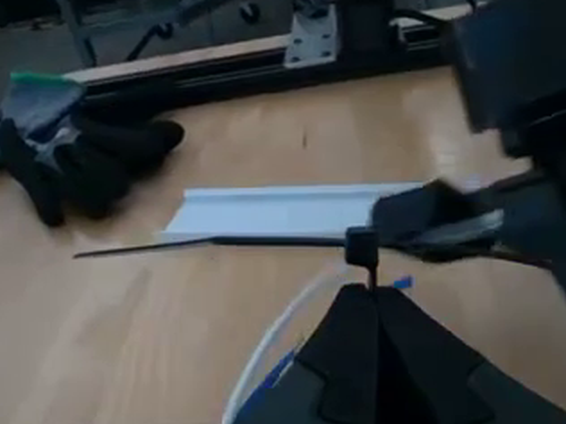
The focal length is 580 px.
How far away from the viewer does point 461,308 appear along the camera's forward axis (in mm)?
271

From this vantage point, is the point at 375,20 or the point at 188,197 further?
the point at 375,20

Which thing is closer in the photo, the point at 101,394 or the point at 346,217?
the point at 101,394

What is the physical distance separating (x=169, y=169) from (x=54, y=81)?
0.16 m

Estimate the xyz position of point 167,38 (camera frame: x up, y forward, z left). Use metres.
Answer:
(0.984, 3.342, 0.646)

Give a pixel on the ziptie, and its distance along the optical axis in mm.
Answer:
[269,240], 348 mm

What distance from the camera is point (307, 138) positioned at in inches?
17.95

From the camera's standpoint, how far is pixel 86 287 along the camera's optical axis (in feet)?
1.16

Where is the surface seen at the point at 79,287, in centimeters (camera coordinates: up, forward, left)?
(-4.5, 35.3, 12.0)

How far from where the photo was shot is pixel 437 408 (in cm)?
6.4

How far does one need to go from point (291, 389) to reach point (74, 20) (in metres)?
2.77

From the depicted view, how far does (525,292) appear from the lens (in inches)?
10.63

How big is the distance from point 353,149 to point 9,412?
271 millimetres

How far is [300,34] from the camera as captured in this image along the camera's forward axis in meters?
0.60

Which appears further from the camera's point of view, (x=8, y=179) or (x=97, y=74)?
(x=97, y=74)

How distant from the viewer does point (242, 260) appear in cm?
34.2

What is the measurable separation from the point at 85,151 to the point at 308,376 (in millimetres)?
408

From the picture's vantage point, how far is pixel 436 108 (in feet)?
1.49
